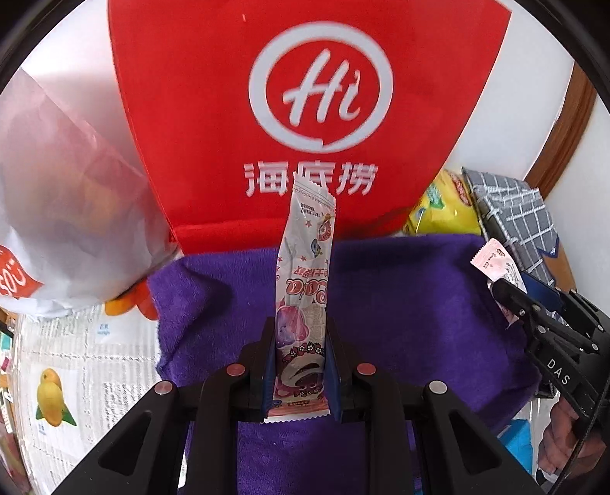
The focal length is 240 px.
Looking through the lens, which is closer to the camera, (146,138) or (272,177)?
(146,138)

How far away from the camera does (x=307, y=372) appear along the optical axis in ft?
0.316

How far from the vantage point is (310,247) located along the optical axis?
0.341ft

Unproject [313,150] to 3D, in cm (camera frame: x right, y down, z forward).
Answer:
(0.6, -6.2, 14.3)

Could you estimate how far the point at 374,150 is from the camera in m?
0.149

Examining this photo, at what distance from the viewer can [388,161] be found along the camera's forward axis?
0.158 m

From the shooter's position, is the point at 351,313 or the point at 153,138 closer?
the point at 153,138

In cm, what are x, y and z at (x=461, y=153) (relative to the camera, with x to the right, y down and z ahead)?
(25.0, -15.5, 30.0)

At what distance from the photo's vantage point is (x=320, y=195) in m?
0.106

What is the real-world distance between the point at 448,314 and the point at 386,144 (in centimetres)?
17.3

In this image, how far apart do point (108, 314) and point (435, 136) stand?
1.042 ft

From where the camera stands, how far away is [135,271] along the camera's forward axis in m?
0.175

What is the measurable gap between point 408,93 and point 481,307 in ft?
0.746

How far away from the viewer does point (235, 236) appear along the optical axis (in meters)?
0.189

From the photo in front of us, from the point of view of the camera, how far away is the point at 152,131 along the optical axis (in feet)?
0.337

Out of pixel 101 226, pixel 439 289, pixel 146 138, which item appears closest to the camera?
pixel 146 138

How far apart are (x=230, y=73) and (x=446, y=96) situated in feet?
0.435

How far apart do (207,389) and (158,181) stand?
0.132 m

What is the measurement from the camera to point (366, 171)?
0.163m

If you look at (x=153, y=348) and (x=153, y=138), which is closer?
(x=153, y=138)

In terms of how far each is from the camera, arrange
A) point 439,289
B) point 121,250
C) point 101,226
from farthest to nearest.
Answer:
point 439,289
point 121,250
point 101,226

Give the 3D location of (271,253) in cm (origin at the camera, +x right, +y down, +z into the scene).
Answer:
(-2.6, 0.5, 18.3)

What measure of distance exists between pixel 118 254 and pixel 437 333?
292 millimetres
